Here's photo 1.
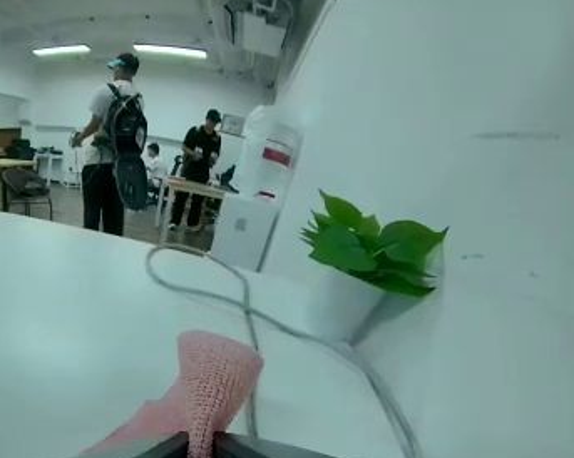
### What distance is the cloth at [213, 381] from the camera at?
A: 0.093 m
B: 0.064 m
A

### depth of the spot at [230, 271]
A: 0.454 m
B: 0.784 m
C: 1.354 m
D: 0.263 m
A

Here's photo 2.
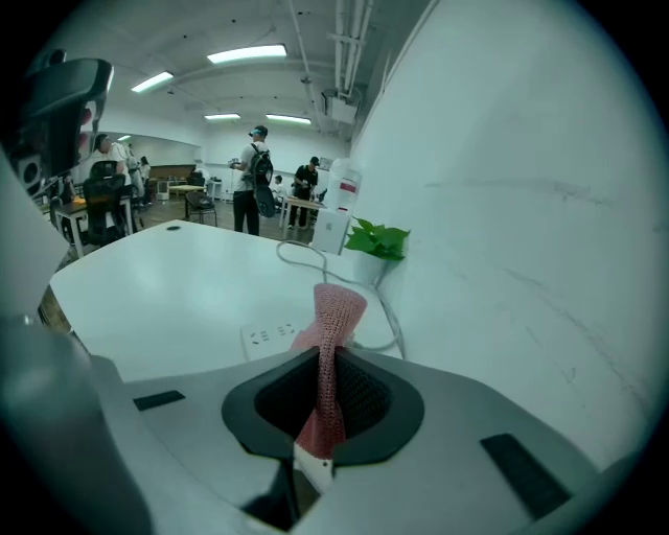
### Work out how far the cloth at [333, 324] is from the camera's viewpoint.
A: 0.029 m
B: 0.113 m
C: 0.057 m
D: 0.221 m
B

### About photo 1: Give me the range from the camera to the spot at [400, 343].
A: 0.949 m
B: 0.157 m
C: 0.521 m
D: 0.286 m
D

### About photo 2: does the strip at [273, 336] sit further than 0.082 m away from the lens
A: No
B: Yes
B

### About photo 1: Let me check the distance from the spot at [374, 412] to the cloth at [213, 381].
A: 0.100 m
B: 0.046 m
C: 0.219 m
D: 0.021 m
C

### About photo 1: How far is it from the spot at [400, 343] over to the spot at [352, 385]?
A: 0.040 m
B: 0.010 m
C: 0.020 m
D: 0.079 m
D

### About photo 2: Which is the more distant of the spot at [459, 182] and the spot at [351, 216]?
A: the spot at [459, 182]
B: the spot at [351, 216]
B

